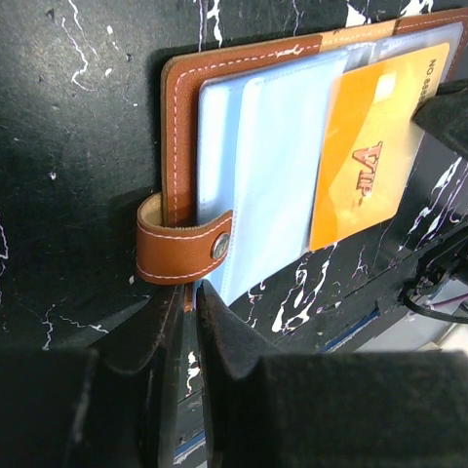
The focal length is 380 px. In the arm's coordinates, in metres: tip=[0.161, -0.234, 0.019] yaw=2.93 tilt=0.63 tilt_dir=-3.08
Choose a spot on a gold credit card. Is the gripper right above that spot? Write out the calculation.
Gold credit card: at (371, 140)
Where the gripper would land: (179, 275)
Gap right in the image ≈ 0.087 m
Gap up in the image ≈ 0.039 m
Image right, in the arm's axes = (cos(yaw), sin(yaw)) = (cos(2.93), sin(2.93)) = (-0.978, 0.210)
Image up, in the arm's axes = (-sin(yaw), cos(yaw)) = (-0.210, -0.978)
Move = gap right * image right + gap up * image up = 0.087 * (-0.978, 0.210) + 0.039 * (-0.210, -0.978) = (-0.093, -0.020) m
New position = tip + move = (0.161, -0.234) + (-0.093, -0.020) = (0.068, -0.254) m
Distance to move = sqrt((-0.093)^2 + (-0.020)^2) = 0.095 m
Lined up (within 0.02 m)? 0.095 >= 0.02, so no
